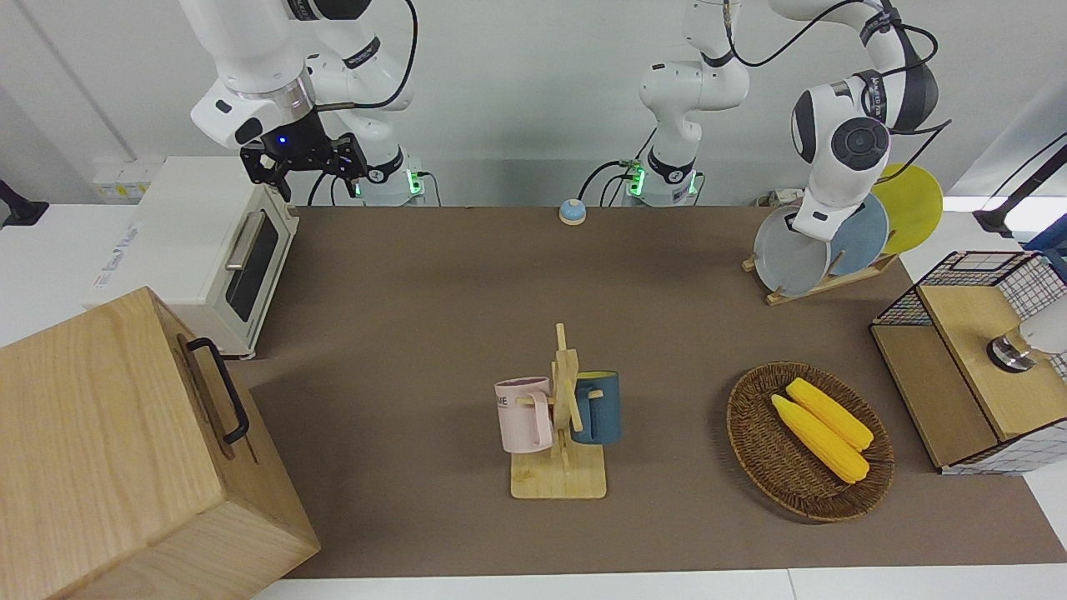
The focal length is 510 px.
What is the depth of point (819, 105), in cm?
74.9
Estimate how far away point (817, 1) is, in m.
0.778
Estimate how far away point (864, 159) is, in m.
0.691
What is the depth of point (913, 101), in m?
0.715
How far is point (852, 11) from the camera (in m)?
0.773
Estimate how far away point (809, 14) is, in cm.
80.4
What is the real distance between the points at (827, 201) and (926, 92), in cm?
18.3
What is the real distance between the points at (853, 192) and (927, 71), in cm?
18.3
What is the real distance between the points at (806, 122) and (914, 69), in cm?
14.7
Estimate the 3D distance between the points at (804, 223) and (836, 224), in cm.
4.6
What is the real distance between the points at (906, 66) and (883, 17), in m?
0.086
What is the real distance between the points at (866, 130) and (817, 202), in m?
0.154
